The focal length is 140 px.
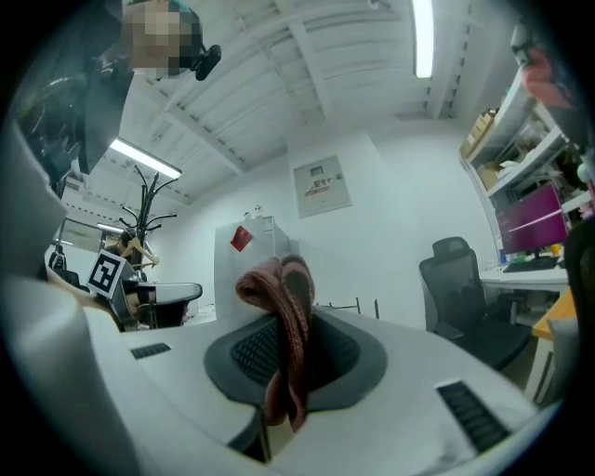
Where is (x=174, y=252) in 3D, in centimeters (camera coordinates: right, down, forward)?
(-269.7, 38.2, 244.2)

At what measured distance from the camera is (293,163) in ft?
4.724

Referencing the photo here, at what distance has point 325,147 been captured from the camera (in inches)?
52.47

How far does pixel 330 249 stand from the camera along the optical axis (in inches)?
43.22

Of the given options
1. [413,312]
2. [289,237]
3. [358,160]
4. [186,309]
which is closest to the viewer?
[186,309]

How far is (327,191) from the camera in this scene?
121.1cm

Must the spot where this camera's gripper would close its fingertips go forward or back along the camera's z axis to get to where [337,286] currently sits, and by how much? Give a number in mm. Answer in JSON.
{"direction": "forward", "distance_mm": 906}

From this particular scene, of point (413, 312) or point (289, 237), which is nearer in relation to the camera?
point (413, 312)

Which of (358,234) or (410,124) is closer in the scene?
(358,234)

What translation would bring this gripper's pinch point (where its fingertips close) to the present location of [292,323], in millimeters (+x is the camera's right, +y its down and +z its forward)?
(3, 6, -23)

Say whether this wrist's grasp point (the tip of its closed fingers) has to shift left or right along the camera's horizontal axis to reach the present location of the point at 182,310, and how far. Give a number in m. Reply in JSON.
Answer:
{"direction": "left", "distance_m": 0.194}

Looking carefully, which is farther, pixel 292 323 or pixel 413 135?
pixel 413 135

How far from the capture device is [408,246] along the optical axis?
0.883 m

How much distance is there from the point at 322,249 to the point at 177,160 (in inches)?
98.87

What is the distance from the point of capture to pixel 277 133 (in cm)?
166.8

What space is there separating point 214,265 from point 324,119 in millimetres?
1961

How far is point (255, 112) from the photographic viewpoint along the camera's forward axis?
1.320 m

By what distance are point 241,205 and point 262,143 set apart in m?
0.964

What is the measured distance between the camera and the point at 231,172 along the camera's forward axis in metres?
2.174

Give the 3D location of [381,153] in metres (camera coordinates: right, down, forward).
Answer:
(0.927, -0.904, 1.296)

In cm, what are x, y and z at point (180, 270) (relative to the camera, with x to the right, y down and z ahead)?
(-228.5, 68.6, 220.6)

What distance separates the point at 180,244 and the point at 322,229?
2891mm

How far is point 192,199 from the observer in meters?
2.573

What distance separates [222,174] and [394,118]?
9.214 feet

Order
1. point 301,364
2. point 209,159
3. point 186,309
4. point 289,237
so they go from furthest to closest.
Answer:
point 209,159 → point 289,237 → point 186,309 → point 301,364

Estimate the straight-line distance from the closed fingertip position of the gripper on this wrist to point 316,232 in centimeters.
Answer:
107.9

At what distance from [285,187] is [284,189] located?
0.026 metres
